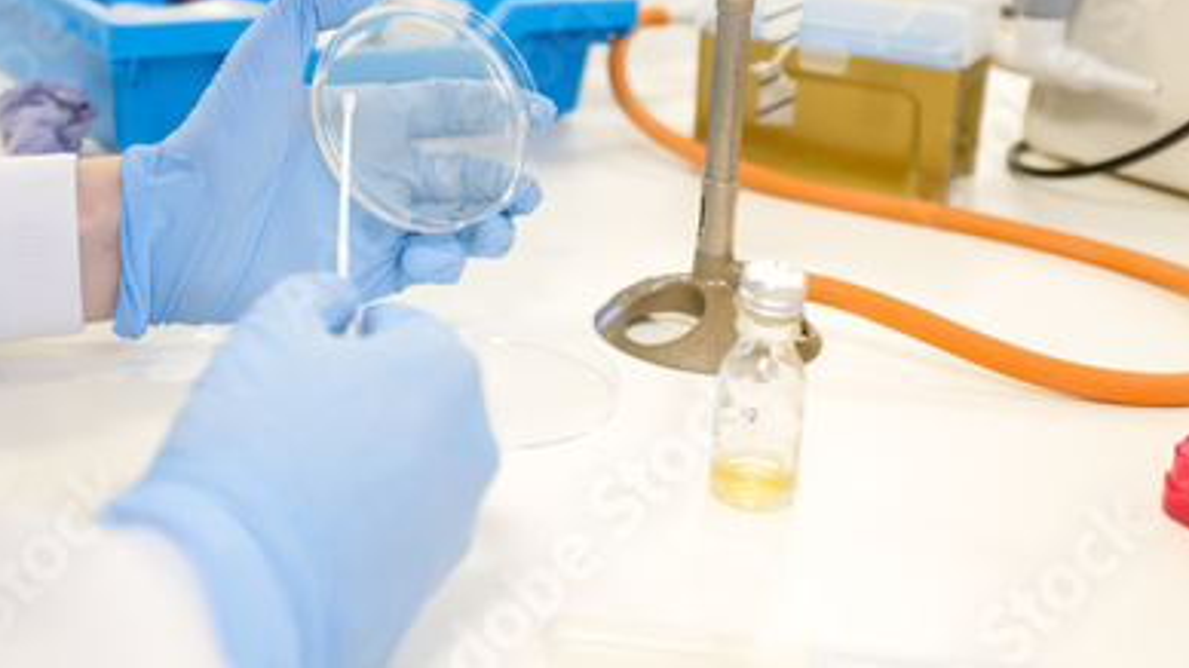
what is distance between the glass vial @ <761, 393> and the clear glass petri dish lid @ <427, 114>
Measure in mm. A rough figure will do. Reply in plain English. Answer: About 165 mm, straight-line.
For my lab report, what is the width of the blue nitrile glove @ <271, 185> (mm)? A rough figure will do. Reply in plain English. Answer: I'd say 105 mm.
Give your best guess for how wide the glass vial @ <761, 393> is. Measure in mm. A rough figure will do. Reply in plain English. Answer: 29 mm, roughly.
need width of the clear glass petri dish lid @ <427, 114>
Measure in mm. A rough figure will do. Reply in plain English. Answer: Looks like 92 mm.
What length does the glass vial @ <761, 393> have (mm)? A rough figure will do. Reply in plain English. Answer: 89 mm end to end.
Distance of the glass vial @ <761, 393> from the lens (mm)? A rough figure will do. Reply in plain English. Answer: I'd estimate 795 mm.
